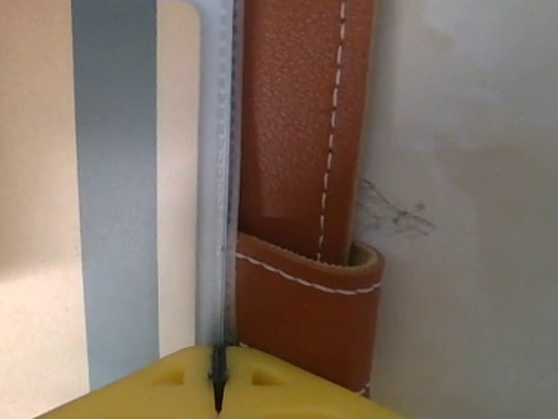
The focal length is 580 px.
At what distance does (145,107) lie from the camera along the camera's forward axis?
8.0 cm

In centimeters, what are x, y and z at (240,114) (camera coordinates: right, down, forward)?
(-0.5, -1.3, 8.0)

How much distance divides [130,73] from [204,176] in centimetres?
1.8

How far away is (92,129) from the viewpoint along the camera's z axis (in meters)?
0.082

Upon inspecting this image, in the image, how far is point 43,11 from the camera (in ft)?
0.255

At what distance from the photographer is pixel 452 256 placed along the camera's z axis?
84mm

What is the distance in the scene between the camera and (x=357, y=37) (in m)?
0.075

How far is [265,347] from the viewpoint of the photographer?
8.9 centimetres

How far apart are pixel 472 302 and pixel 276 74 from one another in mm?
42

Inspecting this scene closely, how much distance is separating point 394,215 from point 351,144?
0.043ft

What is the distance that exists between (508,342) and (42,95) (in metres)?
0.075

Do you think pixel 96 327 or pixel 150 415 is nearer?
pixel 150 415

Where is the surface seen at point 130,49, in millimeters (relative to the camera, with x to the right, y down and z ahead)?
(-20, -22, 77)

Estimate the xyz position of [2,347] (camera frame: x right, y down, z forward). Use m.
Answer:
(-0.049, 0.024, 0.100)

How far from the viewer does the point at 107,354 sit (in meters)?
0.095

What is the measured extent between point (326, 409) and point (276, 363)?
0.014 metres

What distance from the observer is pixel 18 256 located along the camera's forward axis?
9.3cm

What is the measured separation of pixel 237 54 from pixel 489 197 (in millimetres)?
39

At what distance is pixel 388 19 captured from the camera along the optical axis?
3.06 inches
